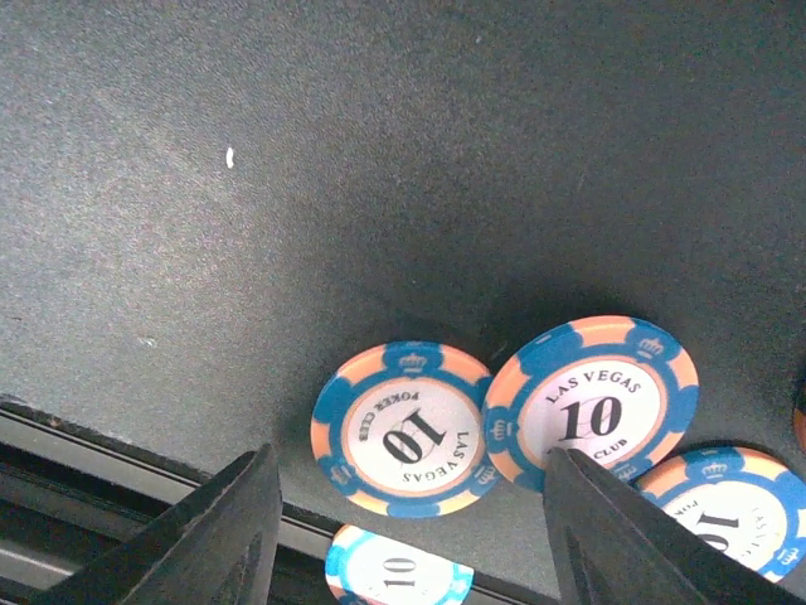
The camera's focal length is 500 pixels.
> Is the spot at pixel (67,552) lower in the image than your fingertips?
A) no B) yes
B
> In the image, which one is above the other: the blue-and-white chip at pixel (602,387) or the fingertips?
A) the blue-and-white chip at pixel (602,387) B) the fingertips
A
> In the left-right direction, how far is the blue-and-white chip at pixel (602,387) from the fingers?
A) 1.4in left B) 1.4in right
B
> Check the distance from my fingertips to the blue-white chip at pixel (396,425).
0.4in.
